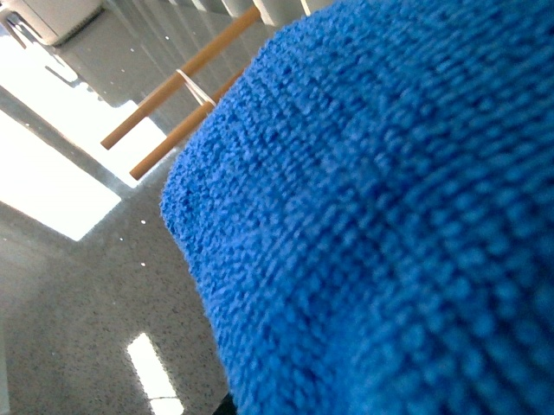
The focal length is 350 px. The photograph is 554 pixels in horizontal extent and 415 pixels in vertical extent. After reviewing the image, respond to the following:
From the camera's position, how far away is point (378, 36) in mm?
64

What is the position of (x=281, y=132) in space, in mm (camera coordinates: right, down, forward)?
(1, -16, 69)

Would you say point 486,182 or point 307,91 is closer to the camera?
point 486,182

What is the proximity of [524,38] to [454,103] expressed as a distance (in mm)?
14

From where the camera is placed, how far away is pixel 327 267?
0.05 meters

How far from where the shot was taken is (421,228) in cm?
4.8

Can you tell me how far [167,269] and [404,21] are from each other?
41.5 cm

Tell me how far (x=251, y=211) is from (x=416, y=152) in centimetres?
3.1

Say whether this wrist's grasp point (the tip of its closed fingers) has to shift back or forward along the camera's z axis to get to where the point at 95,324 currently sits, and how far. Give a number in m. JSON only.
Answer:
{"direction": "forward", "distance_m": 0.328}

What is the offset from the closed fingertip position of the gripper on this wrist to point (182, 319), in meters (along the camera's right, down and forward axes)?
(-0.113, 0.096, 0.278)

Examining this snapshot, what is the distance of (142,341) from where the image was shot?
38.5cm

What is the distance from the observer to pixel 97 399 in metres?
0.37

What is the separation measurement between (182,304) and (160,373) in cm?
7.3

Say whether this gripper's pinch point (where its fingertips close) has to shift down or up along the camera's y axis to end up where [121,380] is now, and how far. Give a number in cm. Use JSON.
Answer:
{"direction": "down", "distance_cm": 16.0}

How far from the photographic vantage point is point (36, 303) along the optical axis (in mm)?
501

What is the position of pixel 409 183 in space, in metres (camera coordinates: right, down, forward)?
(0.019, -0.004, 0.050)

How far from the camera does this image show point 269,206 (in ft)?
0.21

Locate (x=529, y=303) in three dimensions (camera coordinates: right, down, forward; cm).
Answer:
(2.9, 1.1, 3.9)

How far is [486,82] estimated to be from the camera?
5.0 centimetres

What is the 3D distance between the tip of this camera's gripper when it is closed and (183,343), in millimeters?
305

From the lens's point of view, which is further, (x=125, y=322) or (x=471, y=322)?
(x=125, y=322)

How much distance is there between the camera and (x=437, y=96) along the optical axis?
0.05 metres

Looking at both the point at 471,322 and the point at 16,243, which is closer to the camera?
the point at 471,322

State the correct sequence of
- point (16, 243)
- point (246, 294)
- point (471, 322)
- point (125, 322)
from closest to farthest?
1. point (471, 322)
2. point (246, 294)
3. point (125, 322)
4. point (16, 243)

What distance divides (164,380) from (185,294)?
0.09 meters

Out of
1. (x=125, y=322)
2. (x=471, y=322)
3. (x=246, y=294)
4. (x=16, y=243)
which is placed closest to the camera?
(x=471, y=322)
